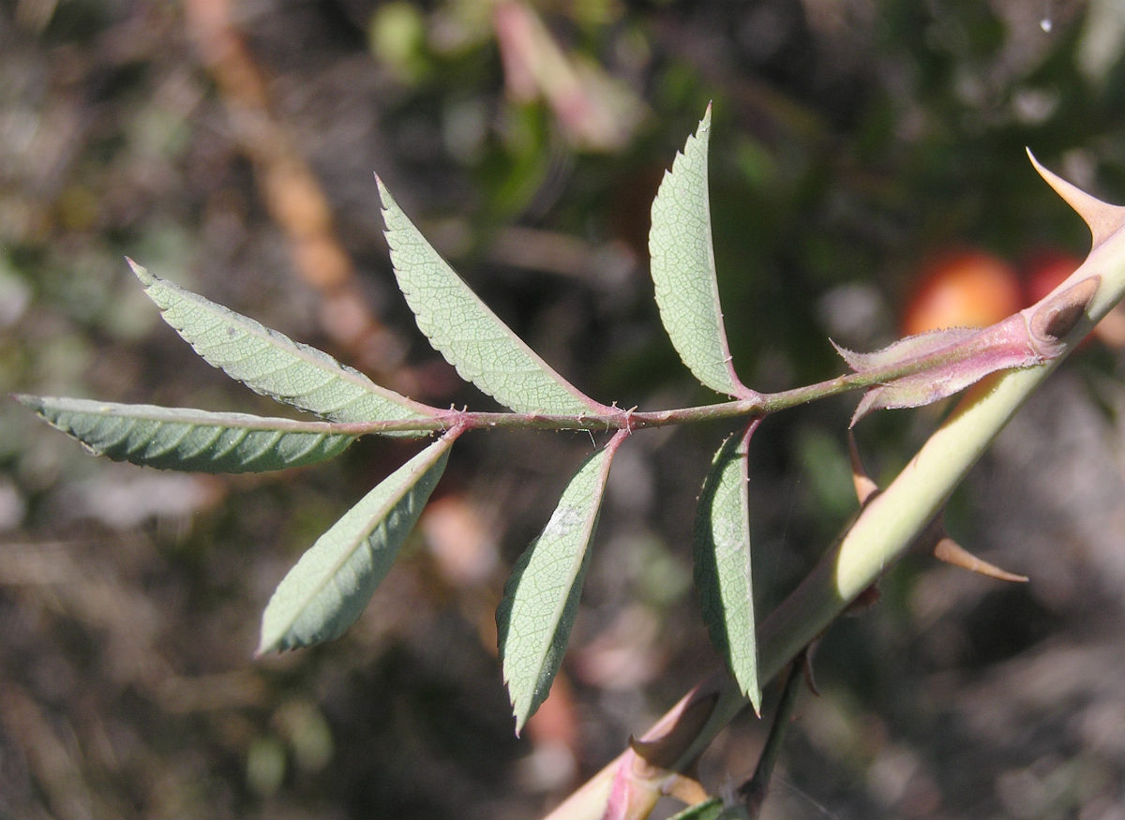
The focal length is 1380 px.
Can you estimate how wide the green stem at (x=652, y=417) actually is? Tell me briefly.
Measured across, the green stem at (x=652, y=417) comes to 0.1 centimeters.
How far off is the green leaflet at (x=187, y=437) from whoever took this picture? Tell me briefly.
From the lens, the green leaflet at (x=187, y=437) is about 8.1 centimeters away.
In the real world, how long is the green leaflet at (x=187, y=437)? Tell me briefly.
At its longest, the green leaflet at (x=187, y=437) measures roughly 2.0 centimeters.
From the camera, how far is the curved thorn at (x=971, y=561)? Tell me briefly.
The curved thorn at (x=971, y=561) is at a depth of 9.4 centimeters.
